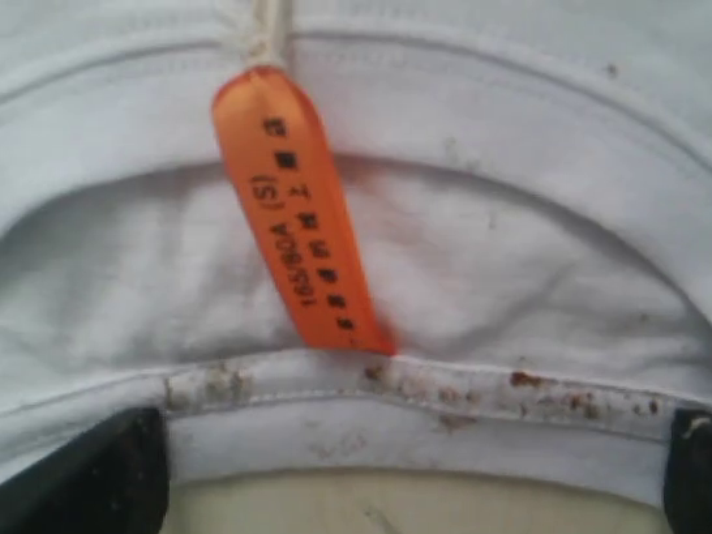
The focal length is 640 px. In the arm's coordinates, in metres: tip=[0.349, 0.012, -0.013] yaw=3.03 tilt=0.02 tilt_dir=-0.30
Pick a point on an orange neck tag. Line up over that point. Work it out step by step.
Orange neck tag: pixel (294, 208)
Where the gripper would land: (423, 452)
Error right in the picture ≈ -0.020 m
Error up in the picture ≈ 0.049 m
Picture right, in the arm's axes = (cos(yaw), sin(yaw)) = (cos(3.03), sin(3.03)) = (-0.994, 0.111)
Picture up, in the arm's axes = (-sin(yaw), cos(yaw)) = (-0.111, -0.994)
Move = error right × picture right + error up × picture up = -0.020 × (-0.994, 0.111) + 0.049 × (-0.111, -0.994) = (0.014, -0.051) m
New position = tip + move = (0.349, 0.012) + (0.014, -0.051) = (0.363, -0.039) m
Distance to move = √(0.014² + (-0.051)²) = 0.053 m
Lined up before the move (within 0.02 m)? 0.053 ≥ 0.02, so no
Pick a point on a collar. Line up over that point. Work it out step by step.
Collar: pixel (430, 405)
Where the gripper would land: (423, 452)
Error right in the picture ≈ 0.001 m
Error up in the picture ≈ 0.011 m
Picture right, in the arm's axes = (cos(yaw), sin(yaw)) = (cos(3.03), sin(3.03)) = (-0.994, 0.111)
Picture up, in the arm's axes = (-sin(yaw), cos(yaw)) = (-0.111, -0.994)
Move = error right × picture right + error up × picture up = 0.001 × (-0.994, 0.111) + 0.011 × (-0.111, -0.994) = (-0.002, -0.011) m
New position = tip + move = (0.349, 0.012) + (-0.002, -0.011) = (0.347, 0.001) m
Distance to move = √((-0.002)² + (-0.011)²) = 0.011 m
Lined up before the move (within 0.02 m)? 0.011 < 0.02, so yes
